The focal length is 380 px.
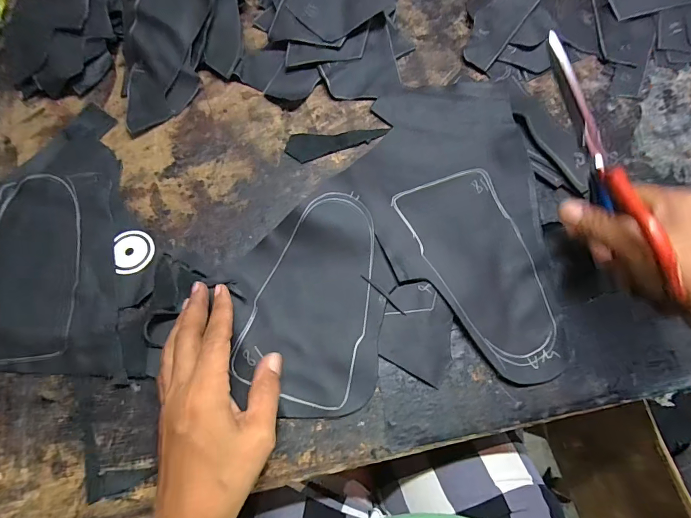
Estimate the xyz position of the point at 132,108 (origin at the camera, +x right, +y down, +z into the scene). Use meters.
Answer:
(-0.212, -0.149, 0.378)

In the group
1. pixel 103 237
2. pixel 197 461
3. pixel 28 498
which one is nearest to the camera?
pixel 197 461

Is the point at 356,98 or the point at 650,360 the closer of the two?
the point at 650,360

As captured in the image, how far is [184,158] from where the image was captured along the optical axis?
0.363 m

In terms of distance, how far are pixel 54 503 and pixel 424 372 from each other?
275 mm

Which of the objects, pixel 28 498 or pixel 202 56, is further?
pixel 202 56

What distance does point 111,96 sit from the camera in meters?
0.389

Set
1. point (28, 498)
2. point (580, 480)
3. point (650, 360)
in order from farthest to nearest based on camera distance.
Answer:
point (580, 480) > point (650, 360) > point (28, 498)

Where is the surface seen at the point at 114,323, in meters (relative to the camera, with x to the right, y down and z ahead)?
(-0.182, 0.051, 0.300)

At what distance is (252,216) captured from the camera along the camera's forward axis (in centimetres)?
34.2

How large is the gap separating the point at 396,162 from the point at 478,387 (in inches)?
8.04

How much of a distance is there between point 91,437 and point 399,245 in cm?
27.2

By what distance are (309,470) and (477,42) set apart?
426 mm

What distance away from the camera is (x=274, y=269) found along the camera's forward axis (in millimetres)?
318

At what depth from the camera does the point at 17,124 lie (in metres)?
0.379

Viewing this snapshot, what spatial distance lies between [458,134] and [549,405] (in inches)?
9.59

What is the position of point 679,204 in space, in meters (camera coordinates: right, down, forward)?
(0.210, -0.034, 0.239)

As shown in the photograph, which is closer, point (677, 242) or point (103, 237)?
point (677, 242)

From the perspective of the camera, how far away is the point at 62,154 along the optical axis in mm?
361

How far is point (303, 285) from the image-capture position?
1.031 ft

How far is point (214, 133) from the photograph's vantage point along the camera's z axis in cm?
37.2

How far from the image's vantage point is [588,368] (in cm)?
29.4

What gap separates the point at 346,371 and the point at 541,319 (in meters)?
0.159
